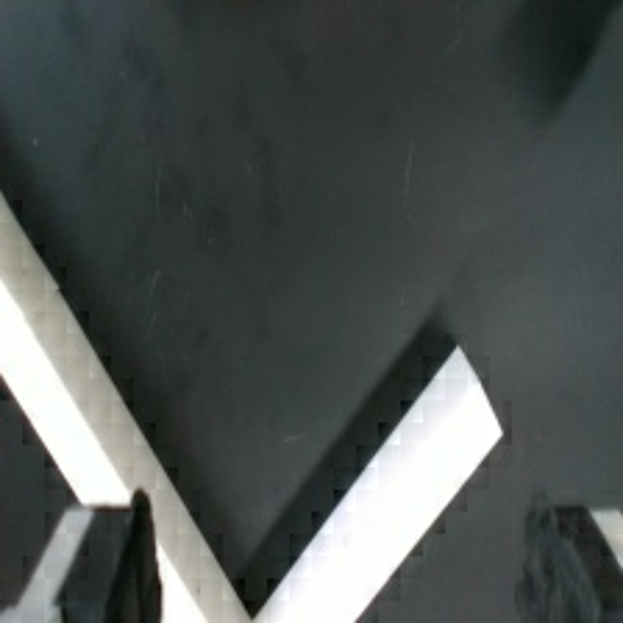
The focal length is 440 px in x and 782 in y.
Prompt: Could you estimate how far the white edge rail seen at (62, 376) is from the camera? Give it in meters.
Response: Approx. 0.206 metres

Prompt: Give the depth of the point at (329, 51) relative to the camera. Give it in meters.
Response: Approx. 0.216 metres

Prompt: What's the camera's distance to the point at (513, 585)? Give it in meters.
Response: Approx. 0.265 metres

